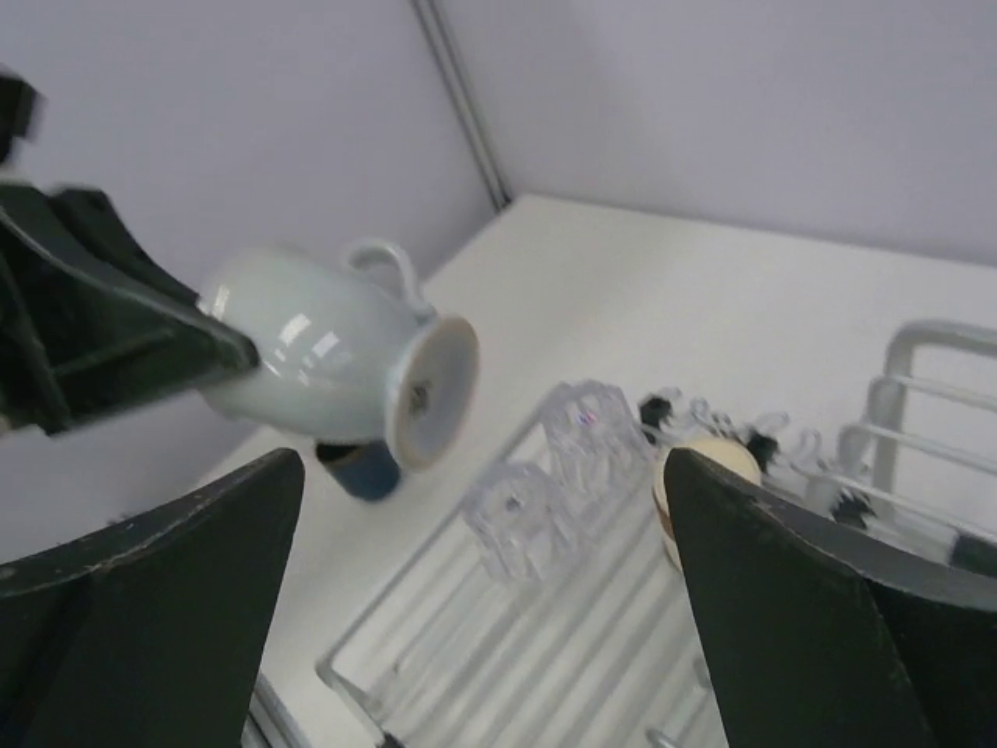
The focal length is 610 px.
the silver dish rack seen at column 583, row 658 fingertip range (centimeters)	36
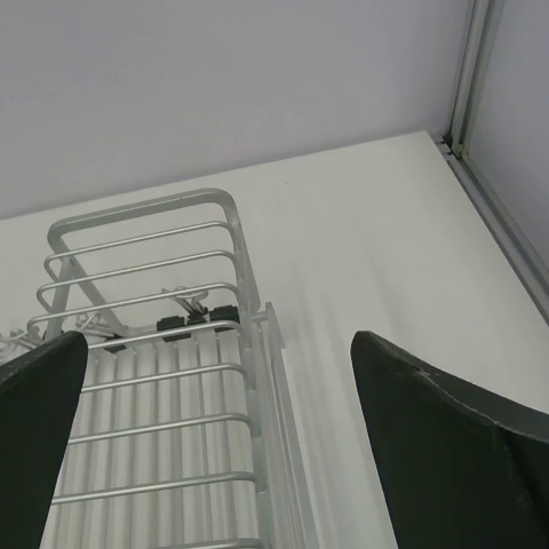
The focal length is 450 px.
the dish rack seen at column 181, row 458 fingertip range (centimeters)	35
